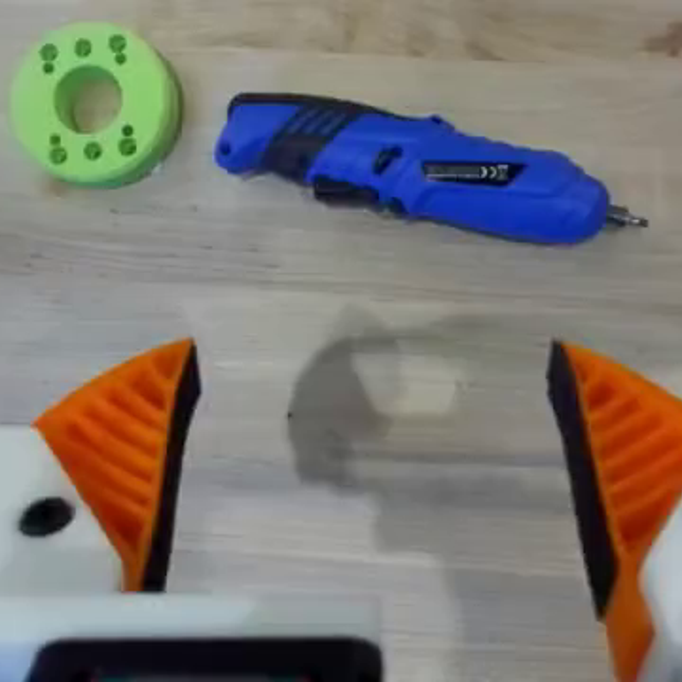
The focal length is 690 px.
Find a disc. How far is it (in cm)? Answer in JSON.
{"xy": [99, 105], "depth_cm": 39.1}
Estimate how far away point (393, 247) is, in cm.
38.5
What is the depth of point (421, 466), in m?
0.38
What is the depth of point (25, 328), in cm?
39.0
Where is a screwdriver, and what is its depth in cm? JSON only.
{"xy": [410, 171], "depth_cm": 34.4}
